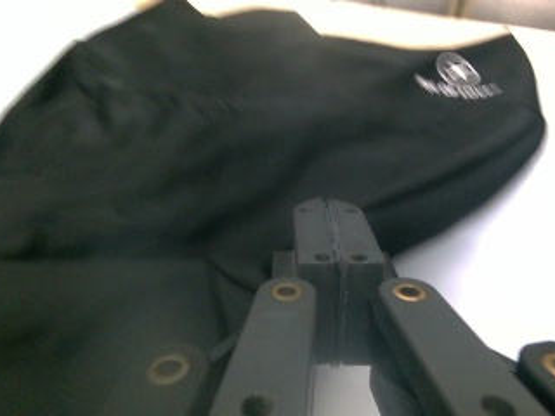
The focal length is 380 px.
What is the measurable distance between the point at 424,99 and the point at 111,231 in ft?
0.587

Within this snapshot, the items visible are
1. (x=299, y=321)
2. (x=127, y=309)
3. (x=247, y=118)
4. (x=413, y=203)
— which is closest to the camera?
(x=299, y=321)

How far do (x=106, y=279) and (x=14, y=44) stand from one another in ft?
0.952

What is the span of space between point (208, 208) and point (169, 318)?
0.184 ft

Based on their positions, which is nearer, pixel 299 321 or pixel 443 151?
pixel 299 321

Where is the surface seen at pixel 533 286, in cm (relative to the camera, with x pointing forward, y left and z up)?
(14.9, -10.4, -3.2)

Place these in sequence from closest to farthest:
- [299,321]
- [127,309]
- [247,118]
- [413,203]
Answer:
[299,321] → [127,309] → [413,203] → [247,118]

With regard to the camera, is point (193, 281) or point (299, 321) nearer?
point (299, 321)

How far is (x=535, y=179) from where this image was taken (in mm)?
181

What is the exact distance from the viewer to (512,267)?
155 mm

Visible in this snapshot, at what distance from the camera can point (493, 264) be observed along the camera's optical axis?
0.157 m

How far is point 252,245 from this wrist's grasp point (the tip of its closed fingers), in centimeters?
5.9

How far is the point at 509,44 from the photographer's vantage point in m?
0.241

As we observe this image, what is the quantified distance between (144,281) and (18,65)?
26.2 cm

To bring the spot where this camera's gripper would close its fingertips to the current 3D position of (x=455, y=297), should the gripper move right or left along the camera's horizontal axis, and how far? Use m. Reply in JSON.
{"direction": "right", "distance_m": 0.060}

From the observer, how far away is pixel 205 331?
4.98 inches

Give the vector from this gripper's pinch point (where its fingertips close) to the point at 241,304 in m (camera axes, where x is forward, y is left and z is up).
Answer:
(0.026, 0.026, -0.029)

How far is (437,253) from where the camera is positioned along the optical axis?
0.163 metres

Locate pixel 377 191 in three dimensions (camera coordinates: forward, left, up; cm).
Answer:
(17.3, -4.6, 0.8)

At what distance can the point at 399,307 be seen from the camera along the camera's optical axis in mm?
65

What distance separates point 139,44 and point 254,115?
13.4 cm

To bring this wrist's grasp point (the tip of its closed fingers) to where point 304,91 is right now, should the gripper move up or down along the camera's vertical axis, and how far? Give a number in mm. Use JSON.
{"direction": "up", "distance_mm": 78}

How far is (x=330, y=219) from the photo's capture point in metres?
0.107

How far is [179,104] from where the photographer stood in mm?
240

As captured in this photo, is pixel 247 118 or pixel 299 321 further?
pixel 247 118

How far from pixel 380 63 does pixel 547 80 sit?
0.121 m

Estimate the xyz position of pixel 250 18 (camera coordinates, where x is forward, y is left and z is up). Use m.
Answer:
(0.296, 0.021, 0.149)
